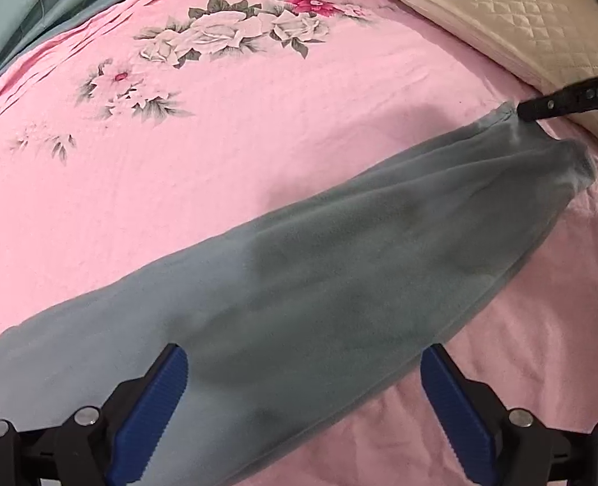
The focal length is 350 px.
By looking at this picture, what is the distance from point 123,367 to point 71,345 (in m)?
0.044

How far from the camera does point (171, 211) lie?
0.229 meters

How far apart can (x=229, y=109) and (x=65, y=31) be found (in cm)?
34.2

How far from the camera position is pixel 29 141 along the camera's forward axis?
27.8 centimetres

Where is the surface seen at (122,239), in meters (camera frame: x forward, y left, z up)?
(0.221, 0.124, 0.003)

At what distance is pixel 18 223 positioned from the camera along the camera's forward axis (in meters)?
0.235

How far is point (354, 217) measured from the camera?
214 millimetres

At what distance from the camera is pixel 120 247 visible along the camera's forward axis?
0.717 ft

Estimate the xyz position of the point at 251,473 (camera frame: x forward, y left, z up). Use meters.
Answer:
(0.147, 0.025, -0.117)

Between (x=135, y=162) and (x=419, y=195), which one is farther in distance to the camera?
(x=135, y=162)

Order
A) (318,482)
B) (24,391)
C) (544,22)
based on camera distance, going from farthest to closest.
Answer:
1. (544,22)
2. (24,391)
3. (318,482)

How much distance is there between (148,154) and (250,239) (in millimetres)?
124

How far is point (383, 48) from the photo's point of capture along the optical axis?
0.317 m

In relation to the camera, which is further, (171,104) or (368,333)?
(171,104)

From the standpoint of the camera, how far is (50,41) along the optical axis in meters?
0.319

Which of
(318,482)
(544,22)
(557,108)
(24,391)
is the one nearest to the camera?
(318,482)

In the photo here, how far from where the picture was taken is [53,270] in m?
0.213

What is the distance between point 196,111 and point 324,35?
169 mm

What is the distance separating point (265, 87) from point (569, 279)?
0.285 meters

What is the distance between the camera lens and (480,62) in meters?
0.336

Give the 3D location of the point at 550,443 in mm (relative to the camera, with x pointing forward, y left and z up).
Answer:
(55, -60, -47)

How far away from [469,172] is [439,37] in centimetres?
26.2

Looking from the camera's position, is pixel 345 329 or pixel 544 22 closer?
pixel 345 329
